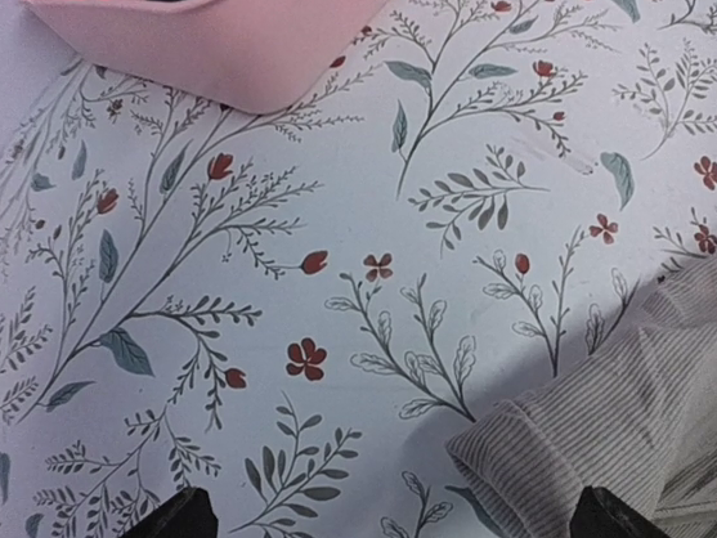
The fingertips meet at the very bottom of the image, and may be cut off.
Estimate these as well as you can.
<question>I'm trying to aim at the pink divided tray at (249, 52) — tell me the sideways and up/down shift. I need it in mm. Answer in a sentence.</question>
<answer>58 mm to the left and 110 mm up should do it.</answer>
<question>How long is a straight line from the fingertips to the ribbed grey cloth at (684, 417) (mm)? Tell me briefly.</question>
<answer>Around 92 mm, I'd say.</answer>
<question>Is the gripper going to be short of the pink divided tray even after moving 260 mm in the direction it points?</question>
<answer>no</answer>
